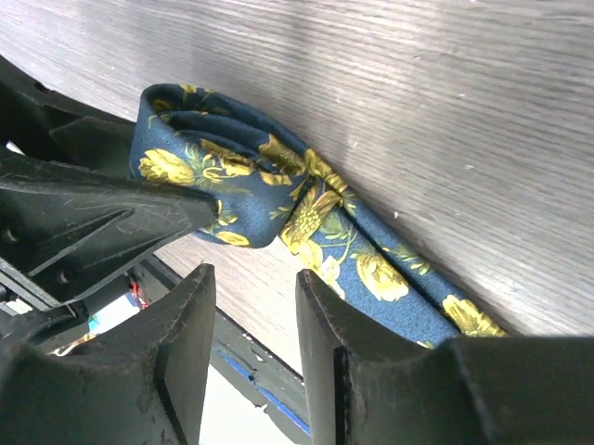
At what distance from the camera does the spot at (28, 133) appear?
Its depth is about 17.0 cm.

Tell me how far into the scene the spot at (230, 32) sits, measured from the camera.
Estimated at 17.4 cm.

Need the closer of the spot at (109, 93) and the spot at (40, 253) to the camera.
Pretty sure it's the spot at (40, 253).

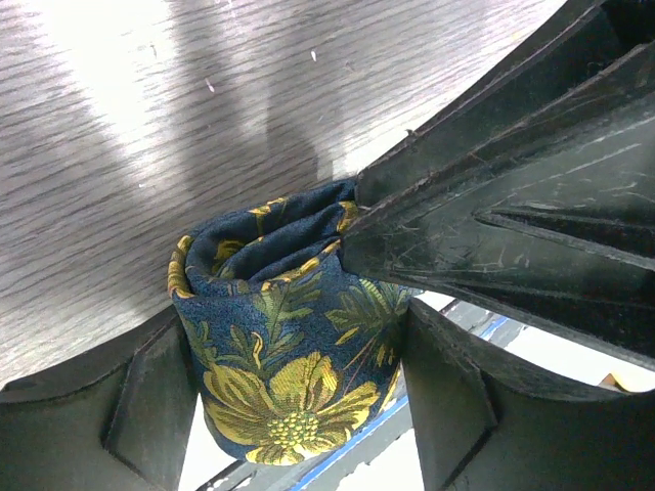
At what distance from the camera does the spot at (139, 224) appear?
Its depth is about 12.5 cm.

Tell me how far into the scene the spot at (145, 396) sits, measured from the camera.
Estimated at 8.9 cm.

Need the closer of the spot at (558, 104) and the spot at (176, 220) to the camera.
Pretty sure it's the spot at (558, 104).

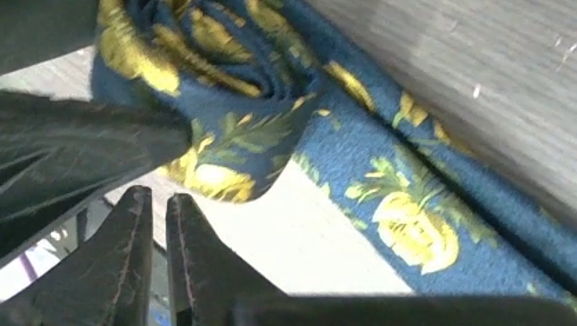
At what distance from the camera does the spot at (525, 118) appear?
Its depth is about 15.3 cm.

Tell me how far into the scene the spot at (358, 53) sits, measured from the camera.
Estimated at 16.6 cm.

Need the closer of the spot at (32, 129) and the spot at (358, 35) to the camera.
Pretty sure it's the spot at (32, 129).

